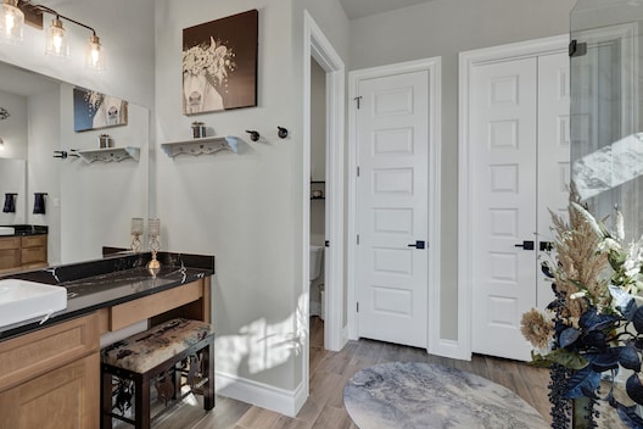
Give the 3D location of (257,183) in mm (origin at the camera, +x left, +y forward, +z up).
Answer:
(409, 2058, 198)

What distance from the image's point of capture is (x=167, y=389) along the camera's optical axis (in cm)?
195

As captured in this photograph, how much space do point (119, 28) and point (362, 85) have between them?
2.00 metres

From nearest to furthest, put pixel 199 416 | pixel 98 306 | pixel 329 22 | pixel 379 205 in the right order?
pixel 98 306 → pixel 199 416 → pixel 329 22 → pixel 379 205

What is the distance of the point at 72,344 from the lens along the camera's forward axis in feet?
4.51

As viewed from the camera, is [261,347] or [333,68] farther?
[333,68]

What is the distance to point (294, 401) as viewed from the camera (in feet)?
6.69

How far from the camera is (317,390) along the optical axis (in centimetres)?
233

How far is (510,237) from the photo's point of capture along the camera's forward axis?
2801 millimetres

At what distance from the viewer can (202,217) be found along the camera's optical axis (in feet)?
7.26

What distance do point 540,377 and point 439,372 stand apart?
0.72 meters

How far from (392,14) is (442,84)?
0.81m

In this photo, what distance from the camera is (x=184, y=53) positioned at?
2.21 meters

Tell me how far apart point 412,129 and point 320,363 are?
2.10m

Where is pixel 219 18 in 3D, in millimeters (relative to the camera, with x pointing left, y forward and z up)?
(681, 2107, 1303)

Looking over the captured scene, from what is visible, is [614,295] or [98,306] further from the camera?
[98,306]

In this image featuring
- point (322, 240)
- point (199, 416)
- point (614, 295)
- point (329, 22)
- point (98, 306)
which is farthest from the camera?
point (322, 240)

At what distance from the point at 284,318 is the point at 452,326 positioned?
1.61 meters

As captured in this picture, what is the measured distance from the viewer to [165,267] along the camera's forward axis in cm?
226

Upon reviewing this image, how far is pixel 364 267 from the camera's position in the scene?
3156mm

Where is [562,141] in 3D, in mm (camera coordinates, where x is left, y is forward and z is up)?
(-1814, 2660, 559)

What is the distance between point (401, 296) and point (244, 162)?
188cm
